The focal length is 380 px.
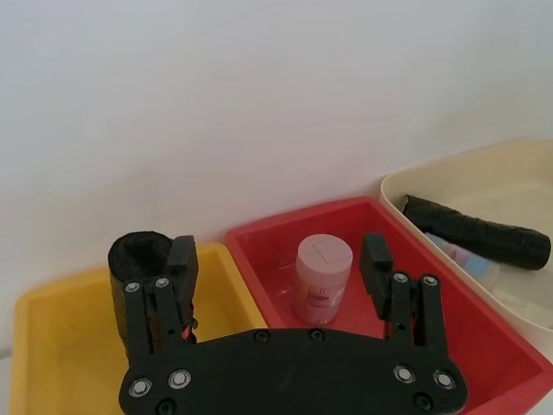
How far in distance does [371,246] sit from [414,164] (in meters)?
0.362

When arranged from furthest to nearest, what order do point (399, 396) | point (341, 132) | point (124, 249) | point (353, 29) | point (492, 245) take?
point (492, 245) → point (341, 132) → point (353, 29) → point (124, 249) → point (399, 396)

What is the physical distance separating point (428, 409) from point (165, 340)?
3.42 inches

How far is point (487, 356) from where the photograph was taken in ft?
1.076

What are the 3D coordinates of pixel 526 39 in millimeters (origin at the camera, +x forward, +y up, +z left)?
(460, 199, -296)

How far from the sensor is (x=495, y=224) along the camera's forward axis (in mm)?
489

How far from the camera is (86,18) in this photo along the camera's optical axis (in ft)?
0.753

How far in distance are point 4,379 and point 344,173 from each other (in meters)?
0.383

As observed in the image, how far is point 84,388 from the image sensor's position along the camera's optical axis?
0.317m

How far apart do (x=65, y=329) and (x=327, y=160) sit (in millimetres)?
301

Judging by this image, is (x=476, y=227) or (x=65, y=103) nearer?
(x=65, y=103)

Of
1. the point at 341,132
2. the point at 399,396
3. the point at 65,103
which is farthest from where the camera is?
the point at 341,132

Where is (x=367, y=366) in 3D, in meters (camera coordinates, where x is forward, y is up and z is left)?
(0.109, -0.046, -0.026)

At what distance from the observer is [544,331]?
0.313 metres

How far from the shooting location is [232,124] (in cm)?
32.2

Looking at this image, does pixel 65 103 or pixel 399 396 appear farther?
pixel 65 103

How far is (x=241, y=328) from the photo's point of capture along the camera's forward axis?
0.341m

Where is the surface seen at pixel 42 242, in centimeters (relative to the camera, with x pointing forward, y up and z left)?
(30.6, -2.8, 19.2)

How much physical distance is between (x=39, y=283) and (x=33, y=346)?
2.32 inches

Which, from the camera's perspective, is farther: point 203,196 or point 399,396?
point 203,196

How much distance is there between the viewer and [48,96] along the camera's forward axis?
24.8 cm

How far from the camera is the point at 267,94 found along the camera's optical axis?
1.064 feet

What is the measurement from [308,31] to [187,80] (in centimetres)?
10.9
